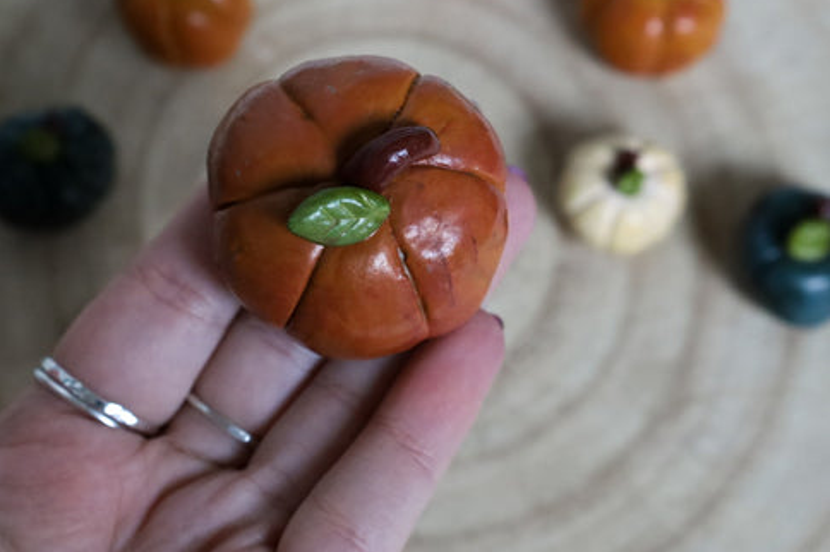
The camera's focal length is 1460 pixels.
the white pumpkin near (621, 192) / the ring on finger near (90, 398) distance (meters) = 0.102
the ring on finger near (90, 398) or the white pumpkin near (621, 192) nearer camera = ring on finger
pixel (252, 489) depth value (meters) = 0.222
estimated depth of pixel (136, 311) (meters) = 0.230
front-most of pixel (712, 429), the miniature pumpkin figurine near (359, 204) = miniature pumpkin figurine near (359, 204)
